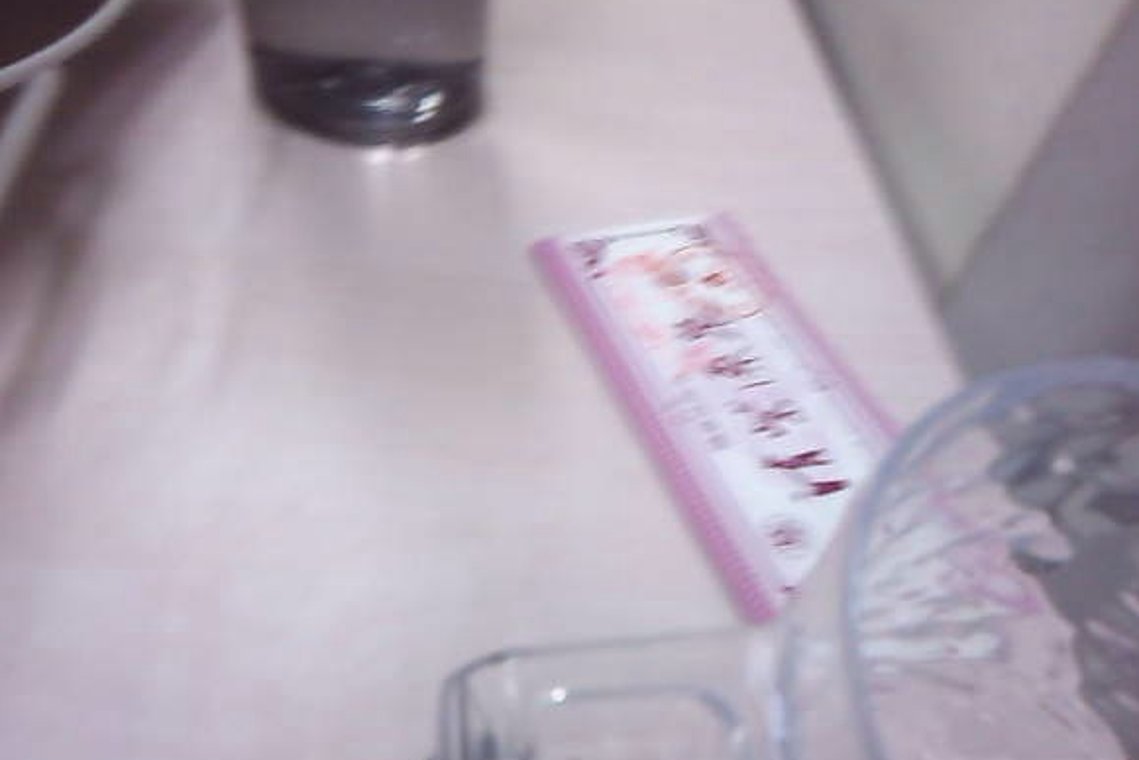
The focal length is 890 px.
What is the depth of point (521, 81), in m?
0.293
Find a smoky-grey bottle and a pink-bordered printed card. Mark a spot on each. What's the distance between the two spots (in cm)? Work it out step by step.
Smoky-grey bottle: pixel (362, 46), depth ≈ 24.3 cm
Pink-bordered printed card: pixel (731, 399), depth ≈ 21.0 cm
Offset across the image ≈ 13.5 cm
Depth offset = 24.3 - 21.0 = 3.3 cm
Total distance = sqrt(offset across the image^2 + depth offset^2) = sqrt(13.5^2 + 3.3^2) = 13.9 cm
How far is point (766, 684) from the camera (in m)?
0.166
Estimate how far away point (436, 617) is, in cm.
16.5
